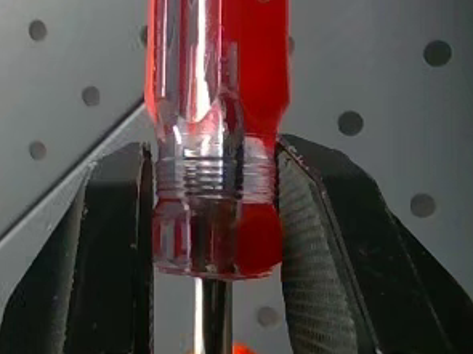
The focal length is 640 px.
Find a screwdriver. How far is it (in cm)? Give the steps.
Pixel: (215, 95)
Opposite edges: (148, 108), (284, 108)
Span in the image = 284 - 148 = 136 px
Real span ≈ 2.2 cm
Depth = focal length * real span / span in the image = 640 * 2.2 / 136 = 10.4 cm
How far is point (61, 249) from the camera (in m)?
0.074
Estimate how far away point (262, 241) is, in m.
0.093
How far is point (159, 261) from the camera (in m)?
0.095
